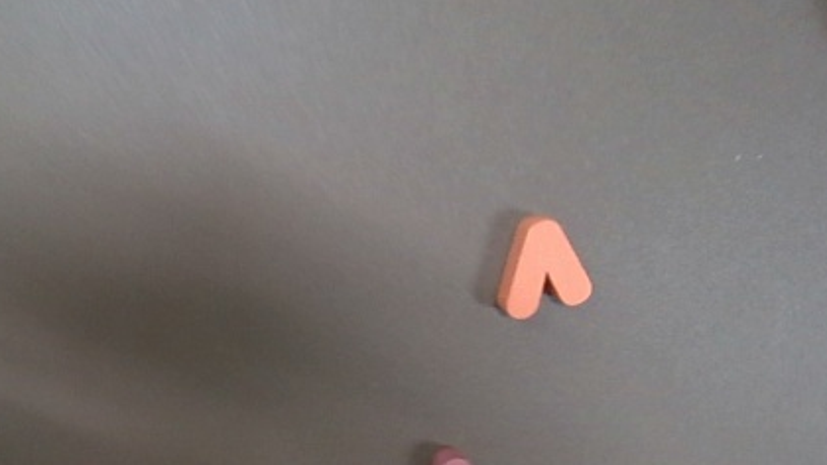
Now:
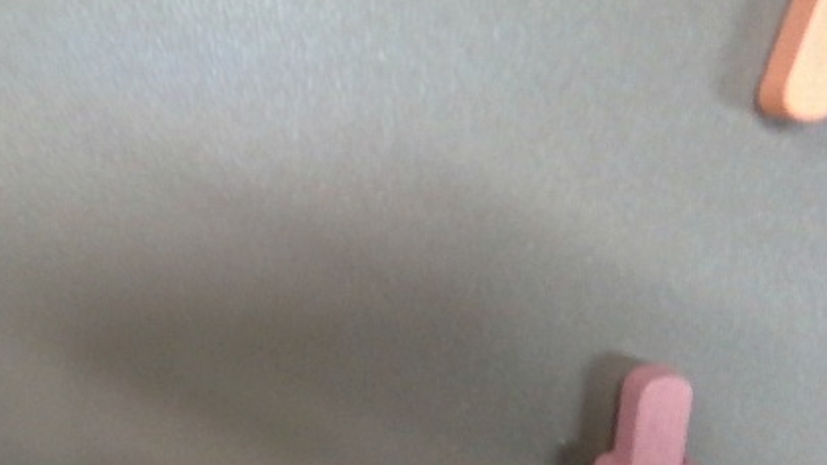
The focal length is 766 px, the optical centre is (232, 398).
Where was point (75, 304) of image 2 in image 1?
[87, 427]
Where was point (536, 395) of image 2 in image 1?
out of view
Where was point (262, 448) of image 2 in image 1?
out of view
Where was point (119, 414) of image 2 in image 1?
out of view
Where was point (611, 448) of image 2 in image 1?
out of view
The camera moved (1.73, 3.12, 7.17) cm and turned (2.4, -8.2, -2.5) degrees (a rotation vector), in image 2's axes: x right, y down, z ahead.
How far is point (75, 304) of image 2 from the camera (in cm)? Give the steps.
Same point in image 1: (87, 427)
Lens distortion: small
With the camera's turn undone = (87, 427) rotated by (-2.4, 8.2, 2.5) degrees = (196, 455)
Disparity in y = 455 - 304 = 151 px
Pixels from centre = 455 - 398 = 57 px
Depth = (focal length × move down - pixels from centre × move ahead) / disparity = (766 × 3.12 - 57 × 7.17) / 151 = (2389.92 - 408.69) / 151 = 1981.23 / 151 = 13.1 cm
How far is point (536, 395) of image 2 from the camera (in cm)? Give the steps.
Same point in image 1: out of view, so can't triangulate
Depth ≈ 13.2 cm
